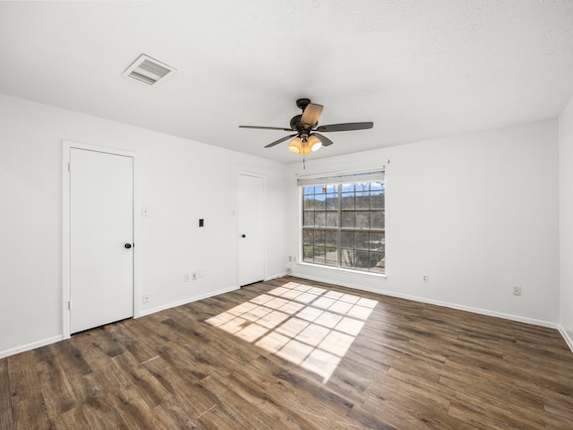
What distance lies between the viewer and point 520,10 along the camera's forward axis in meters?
1.46

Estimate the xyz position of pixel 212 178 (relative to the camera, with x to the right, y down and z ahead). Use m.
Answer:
(-1.26, -0.62, 4.32)

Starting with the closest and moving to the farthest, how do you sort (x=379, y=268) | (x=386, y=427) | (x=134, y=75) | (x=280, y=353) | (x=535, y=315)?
1. (x=386, y=427)
2. (x=134, y=75)
3. (x=280, y=353)
4. (x=535, y=315)
5. (x=379, y=268)

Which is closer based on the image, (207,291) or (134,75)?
(134,75)

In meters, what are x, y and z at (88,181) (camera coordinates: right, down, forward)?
(-2.34, -0.39, 2.98)

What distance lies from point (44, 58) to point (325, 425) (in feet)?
10.9

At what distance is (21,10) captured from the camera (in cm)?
146

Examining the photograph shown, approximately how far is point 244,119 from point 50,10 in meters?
1.83

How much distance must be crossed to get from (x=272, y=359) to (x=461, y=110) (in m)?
3.33

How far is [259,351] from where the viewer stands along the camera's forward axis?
101 inches

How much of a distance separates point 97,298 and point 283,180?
154 inches

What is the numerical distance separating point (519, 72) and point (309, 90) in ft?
5.64

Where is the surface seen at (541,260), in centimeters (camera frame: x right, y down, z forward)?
(318, 57, 317)

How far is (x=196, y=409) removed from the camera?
1804mm

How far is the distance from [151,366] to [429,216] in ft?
13.4

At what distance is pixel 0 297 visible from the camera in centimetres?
243

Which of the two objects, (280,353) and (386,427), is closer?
(386,427)

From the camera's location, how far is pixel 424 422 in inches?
66.4

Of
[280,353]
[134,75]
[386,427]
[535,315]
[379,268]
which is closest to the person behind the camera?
[386,427]

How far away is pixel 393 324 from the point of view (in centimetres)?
317

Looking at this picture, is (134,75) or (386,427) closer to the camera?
(386,427)

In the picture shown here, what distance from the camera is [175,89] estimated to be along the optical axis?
238 centimetres

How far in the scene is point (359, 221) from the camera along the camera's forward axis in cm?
487
